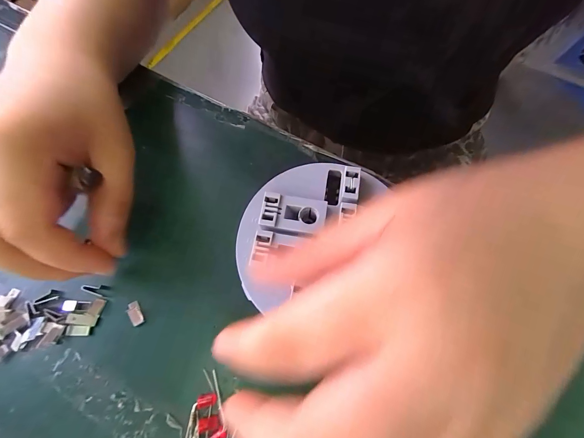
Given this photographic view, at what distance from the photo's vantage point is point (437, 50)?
249 mm

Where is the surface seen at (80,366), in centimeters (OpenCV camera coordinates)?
(-11.7, 8.2, 15.3)

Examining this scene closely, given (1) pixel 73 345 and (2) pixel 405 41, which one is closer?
(1) pixel 73 345

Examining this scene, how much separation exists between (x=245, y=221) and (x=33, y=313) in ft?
0.437

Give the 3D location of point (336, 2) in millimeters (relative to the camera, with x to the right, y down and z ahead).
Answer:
(43, -213, 271)

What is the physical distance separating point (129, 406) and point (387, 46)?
34.7 cm

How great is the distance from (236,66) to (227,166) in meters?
1.287

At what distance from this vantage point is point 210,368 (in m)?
0.149

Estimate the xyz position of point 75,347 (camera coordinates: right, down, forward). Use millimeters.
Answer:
(-123, 73, 156)

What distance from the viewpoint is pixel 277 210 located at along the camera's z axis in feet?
0.520

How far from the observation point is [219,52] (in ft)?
3.890

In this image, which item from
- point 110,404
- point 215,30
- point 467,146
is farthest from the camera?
point 215,30

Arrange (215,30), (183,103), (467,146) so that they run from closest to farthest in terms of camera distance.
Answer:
(183,103)
(467,146)
(215,30)

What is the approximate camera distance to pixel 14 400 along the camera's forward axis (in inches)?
5.83

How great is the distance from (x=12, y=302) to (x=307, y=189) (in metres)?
0.190

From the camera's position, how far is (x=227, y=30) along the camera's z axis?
119.9cm

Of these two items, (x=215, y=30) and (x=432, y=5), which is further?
(x=215, y=30)

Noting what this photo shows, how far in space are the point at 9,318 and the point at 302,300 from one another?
186 millimetres

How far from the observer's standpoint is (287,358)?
0.077 meters

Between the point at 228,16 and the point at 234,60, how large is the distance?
0.535ft

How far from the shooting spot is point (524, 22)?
203 mm

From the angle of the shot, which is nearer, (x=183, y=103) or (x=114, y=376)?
(x=114, y=376)

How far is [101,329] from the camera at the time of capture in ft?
0.524
